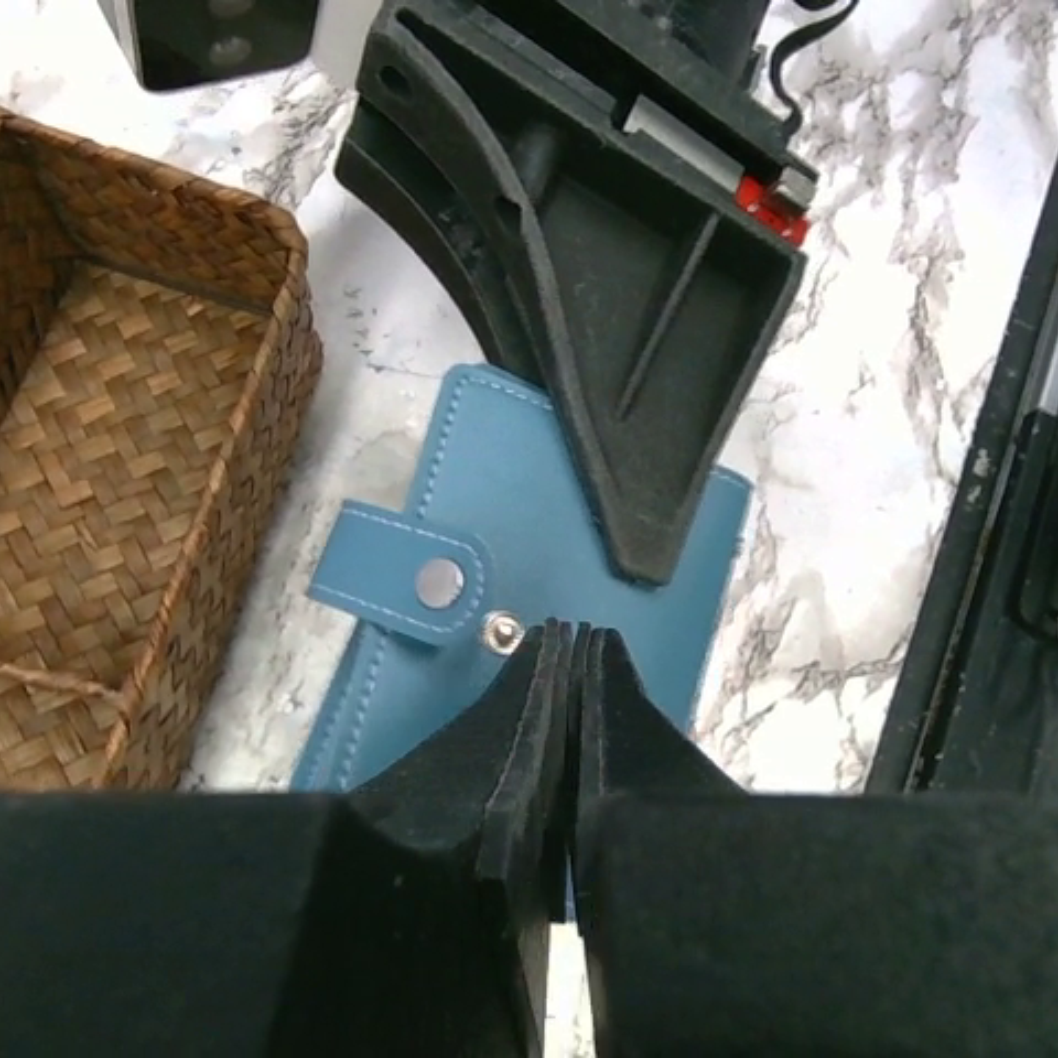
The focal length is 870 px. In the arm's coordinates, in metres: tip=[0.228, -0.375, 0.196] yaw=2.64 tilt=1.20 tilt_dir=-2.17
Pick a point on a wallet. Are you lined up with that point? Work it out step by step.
Wallet: at (488, 552)
Where the gripper would land if lowered straight down: (576, 649)
Gap right in the image ≈ -0.014 m
Gap up in the image ≈ 0.023 m
Image right, in the arm's axes = (cos(yaw), sin(yaw)) = (cos(2.64), sin(2.64)) = (-0.877, 0.481)
Image up, in the arm's axes = (-sin(yaw), cos(yaw)) = (-0.481, -0.877)
Move = gap right × image right + gap up × image up = -0.014 × (-0.877, 0.481) + 0.023 × (-0.481, -0.877) = (0.001, -0.027) m
Goal = tip + move = (0.228, -0.375) + (0.001, -0.027) = (0.229, -0.402) m
Length of the move = √(0.001² + (-0.027)²) = 0.027 m
Lined up (within 0.02 m)? 0.027 ≥ 0.02, so no
